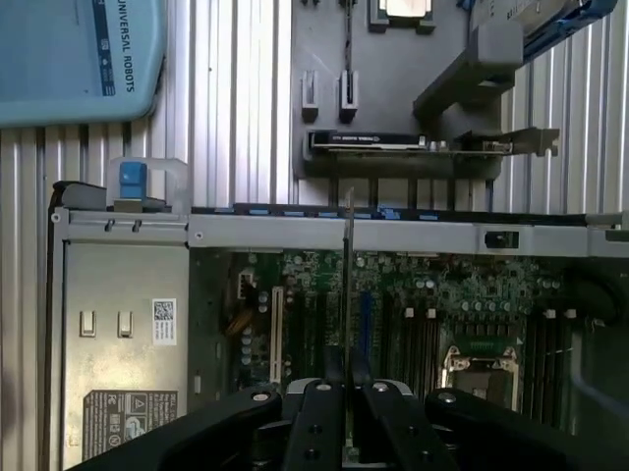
**Which is at a greater distance from the camera, the surface at (281, 417) or the surface at (469, 140)?**
Probably the surface at (469, 140).

**Depth reading at the surface at (183, 116)?**
Depth: 36.9cm.

**Is it the case that the surface at (186, 407) is closer to the camera than the surface at (42, 105)? Yes or no?**
Yes.

